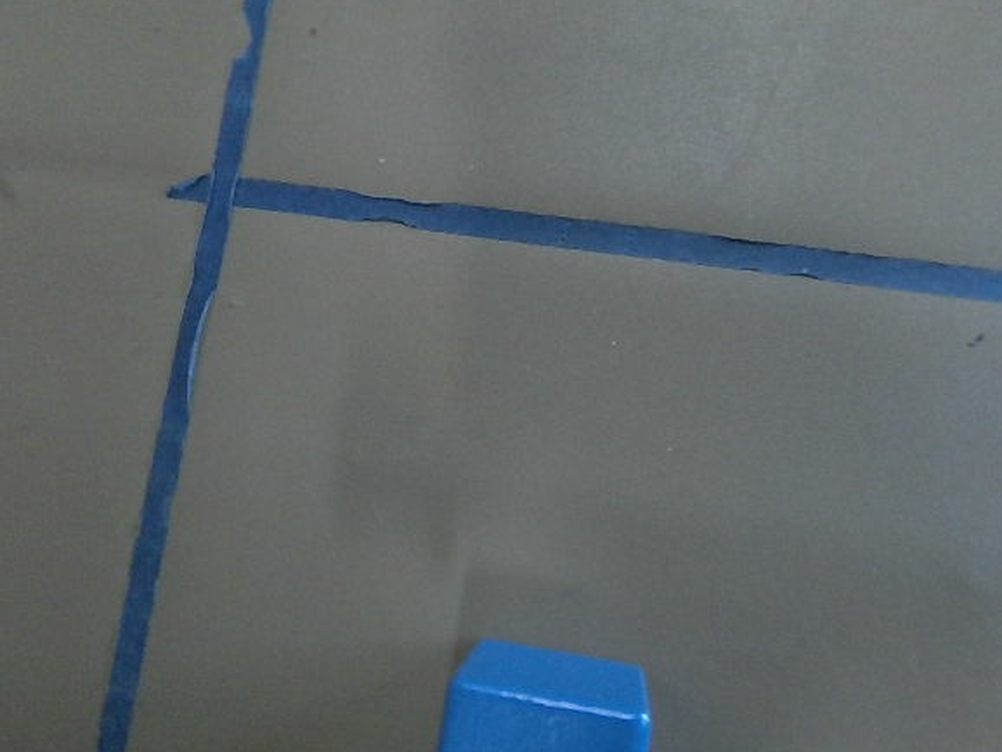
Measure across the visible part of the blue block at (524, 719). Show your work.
Actual size ≈ 4.9 cm
Opposite edges: (444, 719), (649, 719)
Apparent size = 649 − 444 = 205 px
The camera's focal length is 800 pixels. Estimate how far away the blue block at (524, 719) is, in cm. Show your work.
Depth = focal length × actual size ÷ apparent size = 800 × 4.9 ÷ 205 = 19.1 cm
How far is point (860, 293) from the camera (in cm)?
24.7
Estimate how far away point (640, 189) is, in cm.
25.5
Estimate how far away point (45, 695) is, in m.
0.25
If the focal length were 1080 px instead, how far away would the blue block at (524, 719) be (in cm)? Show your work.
Depth = focal length × actual size ÷ apparent size = 1080 × 4.9 ÷ 205 = 25.8 cm
